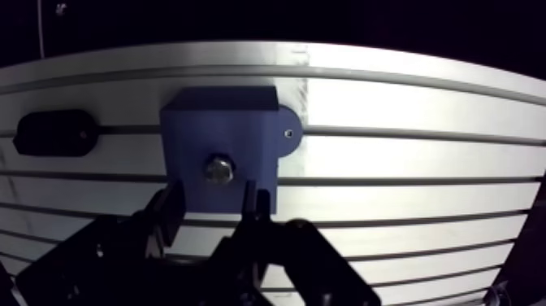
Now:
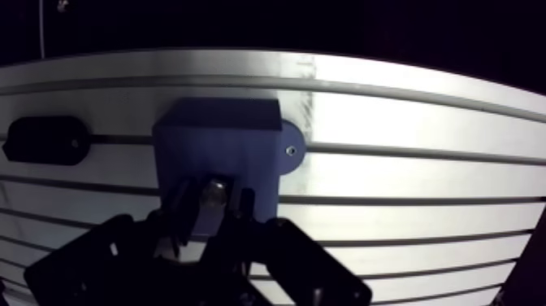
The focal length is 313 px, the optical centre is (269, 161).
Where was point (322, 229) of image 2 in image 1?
[319, 209]
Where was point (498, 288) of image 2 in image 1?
[497, 270]
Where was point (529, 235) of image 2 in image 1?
[525, 215]
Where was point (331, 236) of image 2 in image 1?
[328, 217]
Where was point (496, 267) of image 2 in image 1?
[495, 247]
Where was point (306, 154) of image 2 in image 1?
[303, 136]
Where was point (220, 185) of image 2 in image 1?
[223, 163]
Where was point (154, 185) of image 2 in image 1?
[163, 172]
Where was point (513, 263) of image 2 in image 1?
[512, 243]
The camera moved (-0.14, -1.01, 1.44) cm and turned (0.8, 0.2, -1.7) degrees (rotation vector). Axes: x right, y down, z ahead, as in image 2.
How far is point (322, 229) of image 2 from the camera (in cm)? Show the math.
Same point in image 1: (319, 209)
Lens distortion: small
Corrected for the turn = (319, 209) rotated by (-0.8, -0.2, 1.7) degrees = (316, 215)
Parallax in y = 215 - 229 = -14 px
Pixels from centre = 215 - 161 = 54 px
Depth = (focal length * move down - pixels from centre * move ahead) / parallax = (313 * (-1.01) - 54 * 1.44) / (-14) = (-316.13 - 77.76) / (-14) = -393.89 / (-14) = 28.1 cm
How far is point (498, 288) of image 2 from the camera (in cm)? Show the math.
Same point in image 1: (497, 270)
Lens distortion: too large to triangulate
Depth by eye: about 34.3 cm
